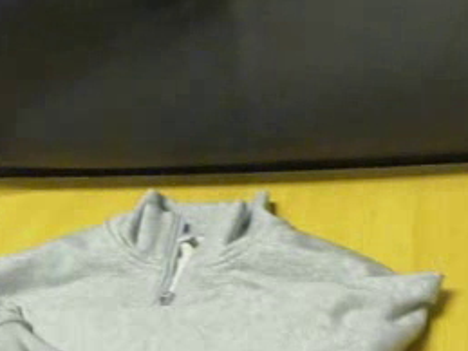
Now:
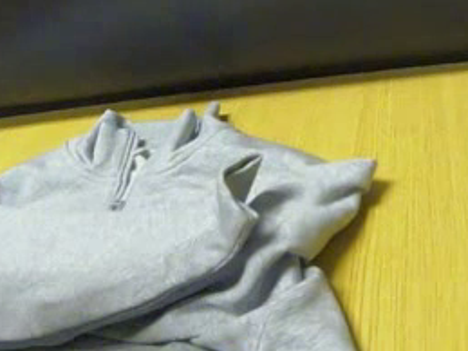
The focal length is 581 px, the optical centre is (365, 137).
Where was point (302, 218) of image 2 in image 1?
[375, 336]
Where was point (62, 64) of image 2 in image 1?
[102, 130]
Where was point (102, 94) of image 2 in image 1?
[142, 167]
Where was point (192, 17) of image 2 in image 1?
[245, 96]
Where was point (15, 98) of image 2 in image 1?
[49, 159]
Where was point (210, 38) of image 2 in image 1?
[262, 119]
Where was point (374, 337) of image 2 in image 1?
out of view
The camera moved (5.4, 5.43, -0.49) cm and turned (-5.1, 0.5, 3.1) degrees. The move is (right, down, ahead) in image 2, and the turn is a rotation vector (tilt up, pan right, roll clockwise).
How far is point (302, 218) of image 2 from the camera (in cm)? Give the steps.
In image 1: (375, 336)
Lens distortion: too large to triangulate
Estimated depth ~ 38.9 cm
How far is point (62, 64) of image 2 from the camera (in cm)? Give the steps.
In image 1: (102, 130)
Lens distortion: too large to triangulate
Estimated depth ~ 65.7 cm
